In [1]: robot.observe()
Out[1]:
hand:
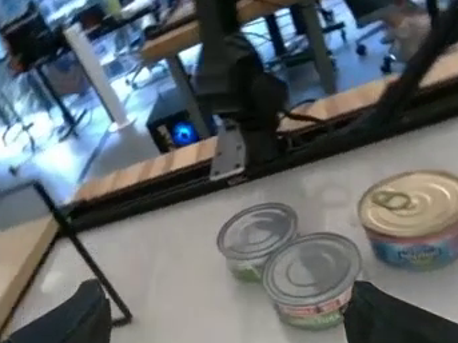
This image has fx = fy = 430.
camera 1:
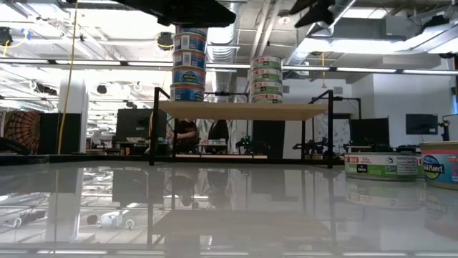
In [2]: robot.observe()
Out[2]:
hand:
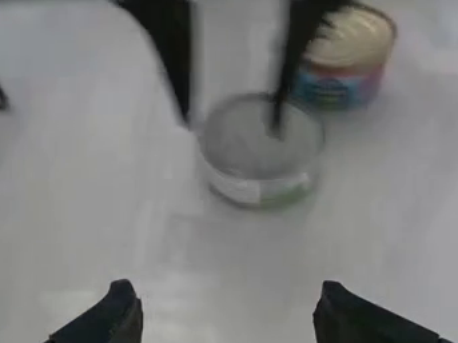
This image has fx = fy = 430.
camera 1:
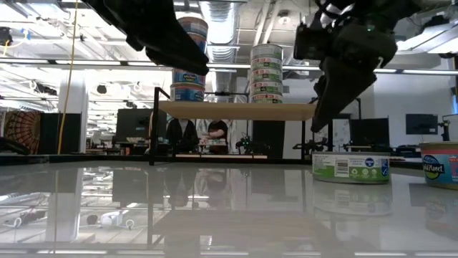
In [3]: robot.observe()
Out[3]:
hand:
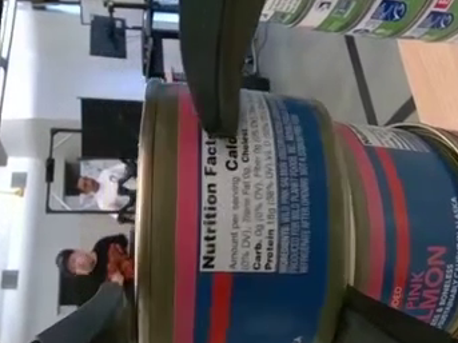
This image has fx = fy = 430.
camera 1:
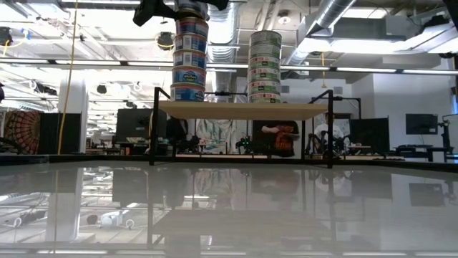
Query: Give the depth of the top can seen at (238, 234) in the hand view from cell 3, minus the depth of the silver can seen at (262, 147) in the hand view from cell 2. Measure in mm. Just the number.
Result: -166
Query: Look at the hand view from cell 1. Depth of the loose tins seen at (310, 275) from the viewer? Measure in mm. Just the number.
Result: 357
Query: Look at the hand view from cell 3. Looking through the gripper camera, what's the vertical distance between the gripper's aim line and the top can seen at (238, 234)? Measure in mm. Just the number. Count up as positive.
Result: 23
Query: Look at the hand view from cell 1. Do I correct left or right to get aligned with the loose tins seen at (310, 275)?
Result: right
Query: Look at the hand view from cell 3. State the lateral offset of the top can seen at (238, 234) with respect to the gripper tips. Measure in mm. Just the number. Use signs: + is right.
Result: 1
